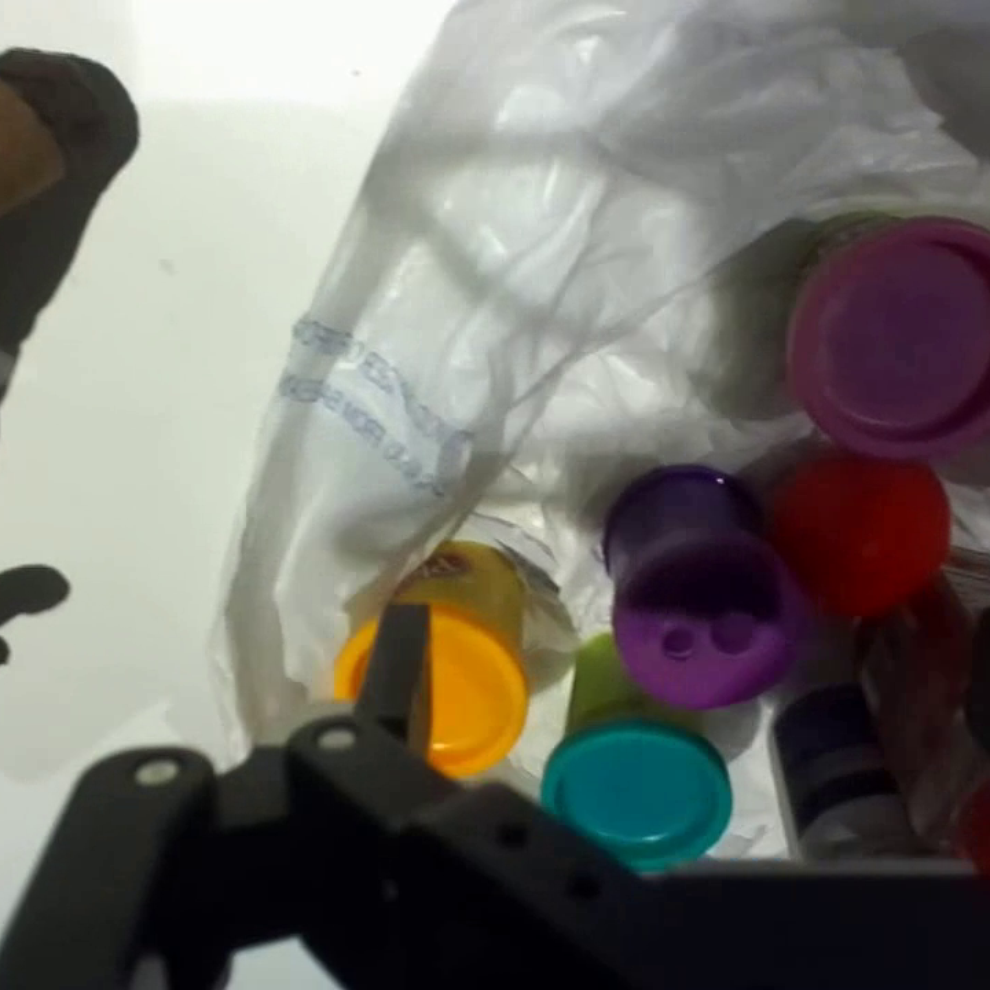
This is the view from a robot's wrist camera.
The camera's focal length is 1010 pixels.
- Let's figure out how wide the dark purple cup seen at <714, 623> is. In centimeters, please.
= 4.1
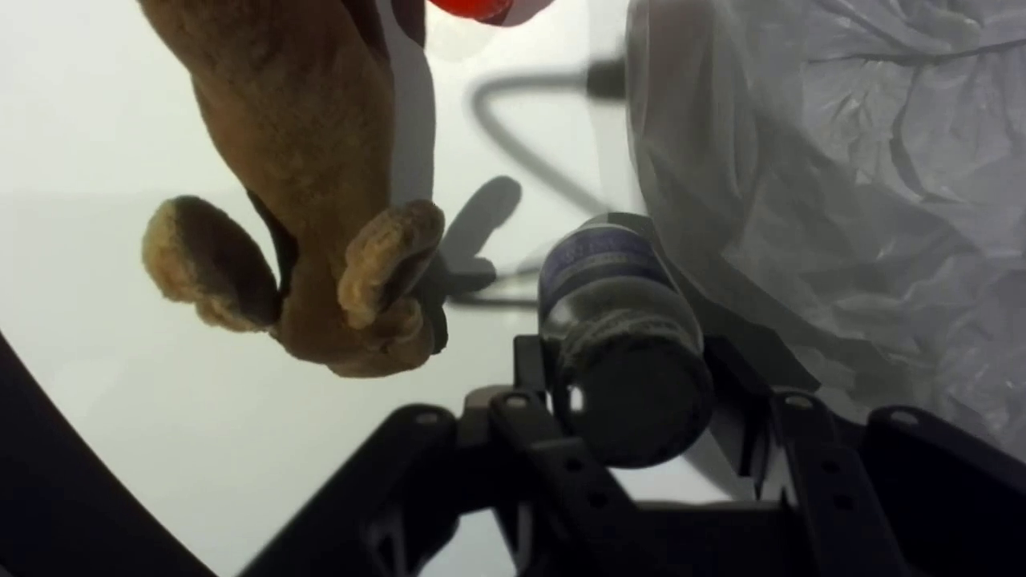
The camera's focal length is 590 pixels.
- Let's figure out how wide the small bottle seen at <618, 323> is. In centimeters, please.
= 4.1
